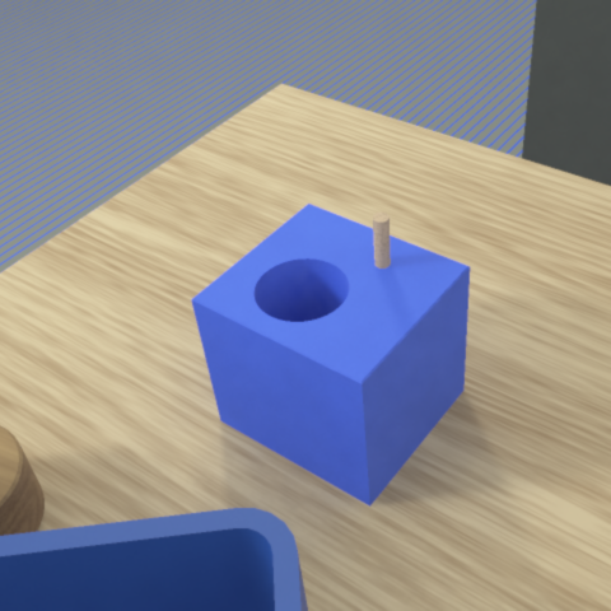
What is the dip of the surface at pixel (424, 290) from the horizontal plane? 0 degrees.
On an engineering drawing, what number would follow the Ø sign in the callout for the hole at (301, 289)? 3 cm.
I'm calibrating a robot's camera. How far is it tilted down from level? 42 degrees.
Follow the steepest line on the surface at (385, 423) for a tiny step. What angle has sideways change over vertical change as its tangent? 0 degrees.
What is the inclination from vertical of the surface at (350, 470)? 0 degrees.
